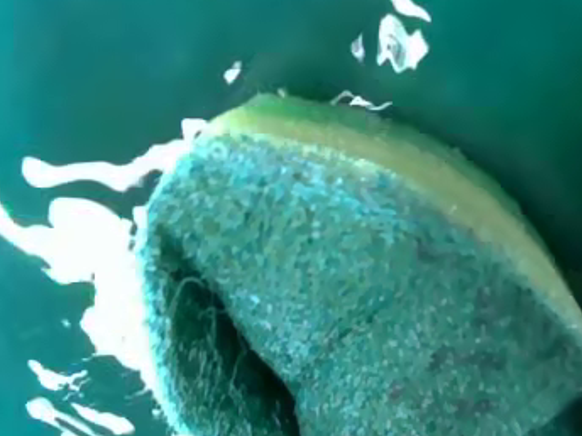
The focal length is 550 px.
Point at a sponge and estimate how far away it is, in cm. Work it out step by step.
Position in the image: (381, 360)
Edge pixels: (152, 346), (564, 284)
Size in pixels = sqrt((564 - 152)^2 + (346 - 284)^2) = 417 px
True size: about 5.6 cm
Distance = focal length * true size / size in pixels = 550 * 5.6 / 417 = 7.4 cm
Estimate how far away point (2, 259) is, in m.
0.103
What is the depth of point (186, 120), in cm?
8.6
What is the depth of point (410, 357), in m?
0.069
